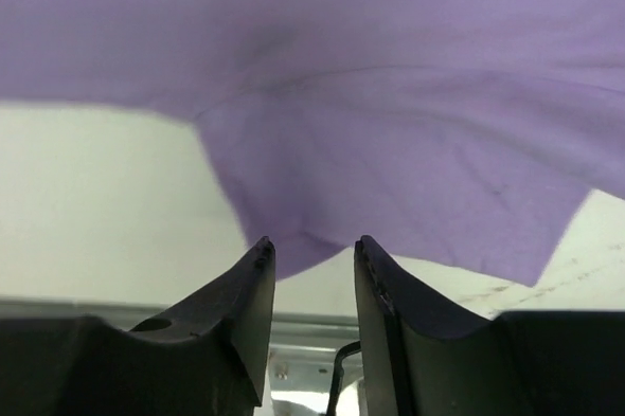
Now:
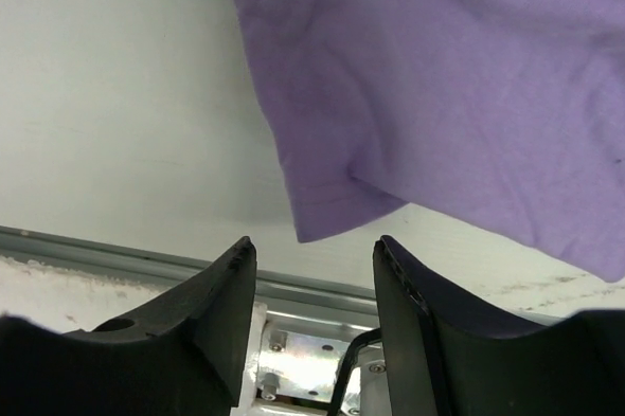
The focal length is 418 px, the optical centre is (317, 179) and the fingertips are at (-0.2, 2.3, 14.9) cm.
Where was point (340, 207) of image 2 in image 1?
[298, 253]
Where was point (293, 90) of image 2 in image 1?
[247, 178]
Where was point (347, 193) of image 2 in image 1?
[295, 245]
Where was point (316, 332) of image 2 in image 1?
[311, 359]
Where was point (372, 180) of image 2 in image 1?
[315, 232]
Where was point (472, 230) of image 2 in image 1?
[405, 259]
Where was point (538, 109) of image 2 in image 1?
[424, 166]
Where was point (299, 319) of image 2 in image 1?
[296, 348]
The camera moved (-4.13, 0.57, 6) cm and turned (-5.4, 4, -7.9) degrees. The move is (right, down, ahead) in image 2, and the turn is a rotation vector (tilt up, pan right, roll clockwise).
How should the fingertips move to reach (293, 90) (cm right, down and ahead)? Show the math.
Same point in image 1: (247, 178)
Lens distortion: small
Corrected for the turn = (247, 178) rotated by (5.4, -4, 7.9) degrees = (220, 126)
Parallax in x = 220 − 293 = -73 px
Pixels from centre = 220 − 317 = -97 px
Depth = (focal length × move right − pixels from centre × move ahead) ÷ parallax = (418 × (-4.13) − (-97) × 6) ÷ (-73) = (-1726.34 − (-582)) ÷ (-73) = -1144.34 ÷ (-73) = 15.7 cm
Right of the camera = (x − centre x) × depth ÷ focal length = (293 − 317) × 15.7 ÷ 418 = -0.9 cm
Down from the camera = (y − centre y) × depth ÷ focal length = (90 − 179) × 15.7 ÷ 418 = -3.3 cm
From the fingertips = (right, down, depth) − fingertips = (-0.9, -3.3, 15.7) − (-0.2, 2.3, 14.9) = (-0.7, -5.6, 0.8) cm
If I closed now, would that point be between the fingertips? no
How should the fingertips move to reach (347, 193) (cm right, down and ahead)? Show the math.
Same point in image 1: (295, 245)
Lens distortion: small
Corrected for the turn = (295, 245) rotated by (5.4, -4, 7.9) degrees = (260, 200)
Parallax in x = 260 − 347 = -87 px
Pixels from centre = 260 − 317 = -57 px
Depth = (focal length × move right − pixels from centre × move ahead) ÷ parallax = (418 × (-4.13) − (-57) × 6) ÷ (-87) = (-1726.34 − (-342)) ÷ (-87) = -1384.34 ÷ (-87) = 15.9 cm
Right of the camera = (x − centre x) × depth ÷ focal length = (347 − 317) × 15.9 ÷ 418 = 1.1 cm
Down from the camera = (y − centre y) × depth ÷ focal length = (193 − 179) × 15.9 ÷ 418 = 0.5 cm
From the fingertips = (right, down, depth) − fingertips = (1.1, 0.5, 15.9) − (-0.2, 2.3, 14.9) = (1.3, -1.8, 1.0) cm
If I closed now, would that point be between the fingertips? no
